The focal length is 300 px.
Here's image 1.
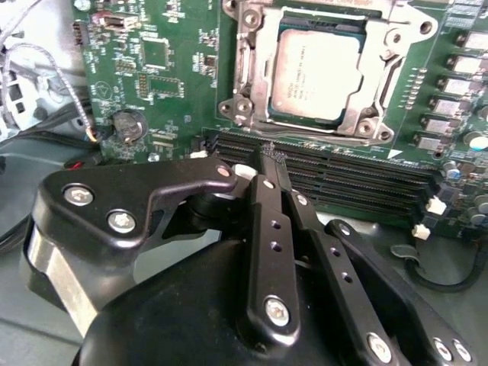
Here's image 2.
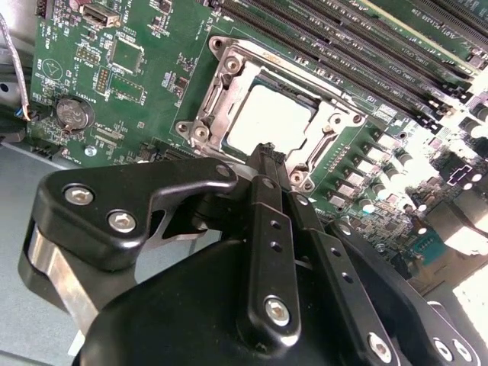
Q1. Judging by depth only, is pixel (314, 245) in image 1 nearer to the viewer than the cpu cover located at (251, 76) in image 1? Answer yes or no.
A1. Yes.

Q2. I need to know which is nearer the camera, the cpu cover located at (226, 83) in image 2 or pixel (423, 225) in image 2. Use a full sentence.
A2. In the comparison between the cpu cover located at (226, 83) in image 2 and pixel (423, 225) in image 2, the closer to the camera is the cpu cover located at (226, 83) in image 2.

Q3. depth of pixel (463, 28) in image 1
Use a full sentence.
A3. The camera is separated from pixel (463, 28) in image 1 by 13.7 centimetres.

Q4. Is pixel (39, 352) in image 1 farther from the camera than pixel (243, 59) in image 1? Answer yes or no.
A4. No.

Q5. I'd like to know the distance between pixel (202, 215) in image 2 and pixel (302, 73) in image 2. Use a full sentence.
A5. Measured in 3D, the distance from pixel (202, 215) in image 2 to pixel (302, 73) in image 2 is 10.7 centimetres.

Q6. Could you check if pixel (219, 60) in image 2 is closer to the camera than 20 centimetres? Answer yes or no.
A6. Yes.

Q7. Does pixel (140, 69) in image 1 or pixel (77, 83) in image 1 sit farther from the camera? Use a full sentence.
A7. Seen from the camera, of pixel (140, 69) in image 1 and pixel (77, 83) in image 1 the further one is pixel (77, 83) in image 1.

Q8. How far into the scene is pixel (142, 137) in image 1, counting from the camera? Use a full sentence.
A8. The distance from the camera to pixel (142, 137) in image 1 is 21.2 centimetres.

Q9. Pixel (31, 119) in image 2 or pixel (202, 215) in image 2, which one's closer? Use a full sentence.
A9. From the camera's viewpoint, the closer of pixel (202, 215) in image 2 and pixel (31, 119) in image 2 is pixel (202, 215) in image 2.

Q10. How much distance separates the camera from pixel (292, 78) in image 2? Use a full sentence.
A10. Measured from the camera, pixel (292, 78) in image 2 is 17.3 centimetres away.

